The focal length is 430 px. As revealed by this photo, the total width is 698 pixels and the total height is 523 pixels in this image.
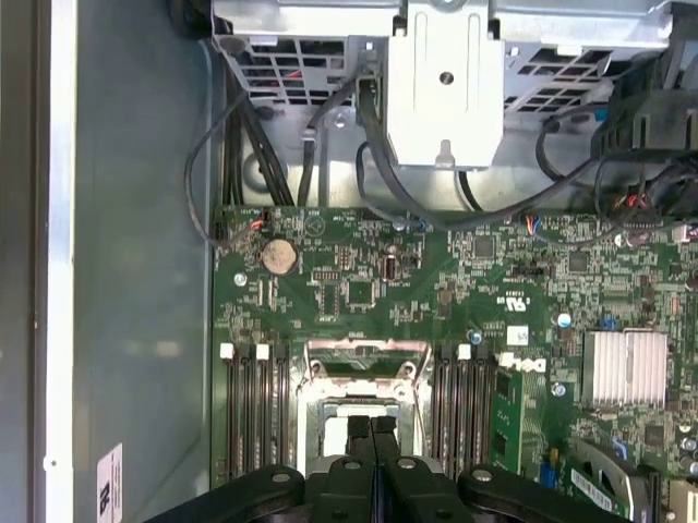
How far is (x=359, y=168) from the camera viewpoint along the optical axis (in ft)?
0.868

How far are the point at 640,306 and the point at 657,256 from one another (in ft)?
0.106

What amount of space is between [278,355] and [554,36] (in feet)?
0.669

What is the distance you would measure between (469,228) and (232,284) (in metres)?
0.144

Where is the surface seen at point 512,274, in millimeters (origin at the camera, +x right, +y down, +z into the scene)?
(100, 5, 261)

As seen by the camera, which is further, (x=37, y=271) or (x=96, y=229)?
(x=96, y=229)

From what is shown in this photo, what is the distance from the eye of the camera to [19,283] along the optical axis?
4.30 inches

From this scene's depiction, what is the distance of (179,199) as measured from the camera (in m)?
0.211

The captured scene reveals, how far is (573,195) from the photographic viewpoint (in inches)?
10.78

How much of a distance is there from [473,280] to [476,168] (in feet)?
0.316

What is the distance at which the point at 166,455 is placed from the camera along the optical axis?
0.201 meters

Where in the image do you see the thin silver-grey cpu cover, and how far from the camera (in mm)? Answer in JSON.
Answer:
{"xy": [337, 434], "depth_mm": 254}

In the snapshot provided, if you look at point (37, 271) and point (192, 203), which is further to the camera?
point (192, 203)

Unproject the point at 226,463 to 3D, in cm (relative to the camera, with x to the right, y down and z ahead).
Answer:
(-7.3, 11.9, 26.0)

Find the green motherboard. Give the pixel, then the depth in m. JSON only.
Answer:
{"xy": [360, 286], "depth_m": 0.261}

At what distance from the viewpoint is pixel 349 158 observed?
273mm

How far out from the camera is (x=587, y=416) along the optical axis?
264 mm

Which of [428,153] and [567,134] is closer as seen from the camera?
[428,153]

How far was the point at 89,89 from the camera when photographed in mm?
134
